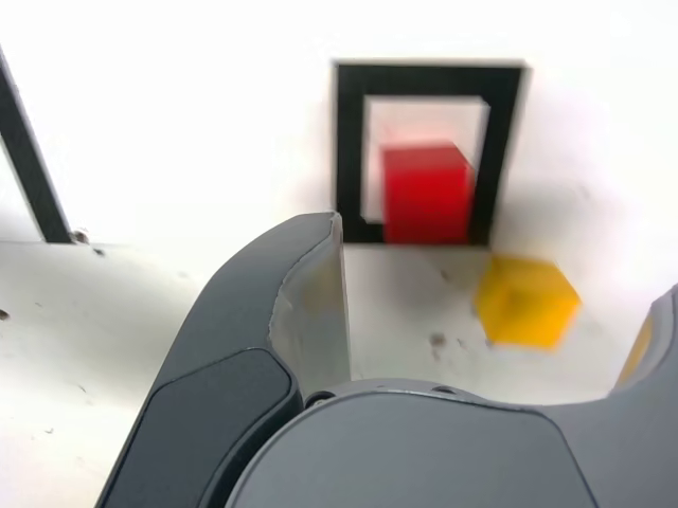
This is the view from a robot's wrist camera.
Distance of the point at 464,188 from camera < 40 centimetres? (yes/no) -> yes
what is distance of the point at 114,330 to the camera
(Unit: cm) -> 31 centimetres
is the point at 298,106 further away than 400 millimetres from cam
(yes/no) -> no
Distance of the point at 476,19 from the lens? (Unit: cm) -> 19 centimetres
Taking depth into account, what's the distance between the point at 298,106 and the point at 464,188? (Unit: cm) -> 10 centimetres
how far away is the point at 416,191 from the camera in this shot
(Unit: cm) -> 20 centimetres
